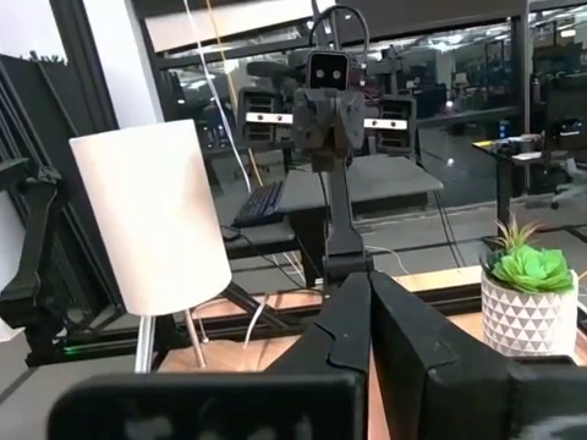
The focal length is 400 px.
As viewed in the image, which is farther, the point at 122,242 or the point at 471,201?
the point at 471,201

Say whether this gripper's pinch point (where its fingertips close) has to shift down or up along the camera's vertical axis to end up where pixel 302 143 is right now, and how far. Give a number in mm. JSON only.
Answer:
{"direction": "up", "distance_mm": 97}

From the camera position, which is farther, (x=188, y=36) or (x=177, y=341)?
(x=188, y=36)

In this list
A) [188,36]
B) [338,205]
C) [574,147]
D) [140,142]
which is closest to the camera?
[140,142]

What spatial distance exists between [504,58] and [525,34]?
23.8 centimetres

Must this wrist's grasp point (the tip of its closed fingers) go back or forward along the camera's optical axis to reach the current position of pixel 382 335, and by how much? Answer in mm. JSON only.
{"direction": "back", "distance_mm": 22}

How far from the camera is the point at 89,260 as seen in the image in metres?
3.067

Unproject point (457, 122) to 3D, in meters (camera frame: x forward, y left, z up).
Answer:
(3.571, -1.543, 0.909)

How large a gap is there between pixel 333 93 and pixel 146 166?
0.255 meters

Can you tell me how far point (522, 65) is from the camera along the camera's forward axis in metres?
3.332

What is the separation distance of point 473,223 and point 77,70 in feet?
11.495

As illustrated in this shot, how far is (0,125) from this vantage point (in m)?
2.615

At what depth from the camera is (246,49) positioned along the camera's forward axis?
11.697 ft

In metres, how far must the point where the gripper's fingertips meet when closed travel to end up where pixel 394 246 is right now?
3.331

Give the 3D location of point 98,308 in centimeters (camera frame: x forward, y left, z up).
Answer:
(316.4, 147.1, -67.6)

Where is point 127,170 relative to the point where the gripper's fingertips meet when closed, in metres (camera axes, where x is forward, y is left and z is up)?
(0.399, 0.222, 0.079)

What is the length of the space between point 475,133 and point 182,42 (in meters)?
2.770

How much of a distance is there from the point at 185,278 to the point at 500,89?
12.515 ft

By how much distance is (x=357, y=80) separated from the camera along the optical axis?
439 mm

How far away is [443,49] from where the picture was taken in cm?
341.7

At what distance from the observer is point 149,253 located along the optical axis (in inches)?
21.24

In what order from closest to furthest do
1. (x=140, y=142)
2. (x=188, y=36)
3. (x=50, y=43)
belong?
(x=140, y=142) < (x=50, y=43) < (x=188, y=36)

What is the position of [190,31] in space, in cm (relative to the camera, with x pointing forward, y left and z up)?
(352.2, 88.1, 163.4)

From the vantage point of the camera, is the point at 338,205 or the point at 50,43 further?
the point at 50,43

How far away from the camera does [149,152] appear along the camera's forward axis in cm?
50.6

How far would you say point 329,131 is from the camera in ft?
1.312

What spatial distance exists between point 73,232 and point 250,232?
227.2cm
